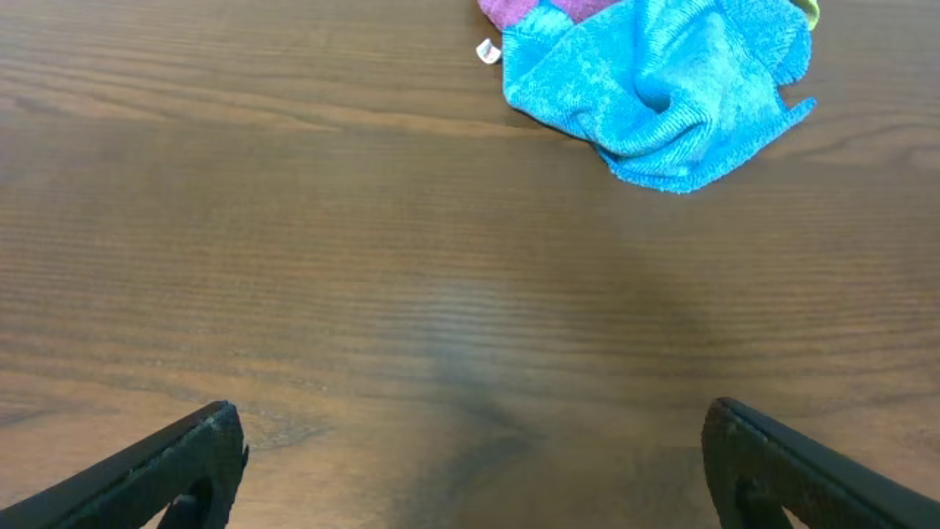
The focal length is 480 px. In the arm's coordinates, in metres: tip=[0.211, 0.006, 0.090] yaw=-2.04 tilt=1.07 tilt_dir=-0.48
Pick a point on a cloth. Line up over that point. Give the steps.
Cloth: pixel (663, 88)
Going straight down, the gripper lands at: (457, 518)
Gap right in the picture ≈ 0.103 m
Gap up in the picture ≈ 0.197 m
Picture right, in the arm's axes = (cos(yaw), sin(yaw)) = (cos(-2.04), sin(-2.04)) = (-0.452, -0.892)
Picture up, in the arm's axes = (-sin(yaw), cos(yaw)) = (0.892, -0.452)
Move = gap right × picture right + gap up × picture up = 0.103 × (-0.452, -0.892) + 0.197 × (0.892, -0.452) = (0.129, -0.181) m
Goal = tip + move = (0.211, 0.006) + (0.129, -0.181) = (0.340, -0.175) m
Length of the move = √(0.129² + (-0.181)²) = 0.222 m
Lined up before the move (within 0.02 m)? 0.222 ≥ 0.02, so no
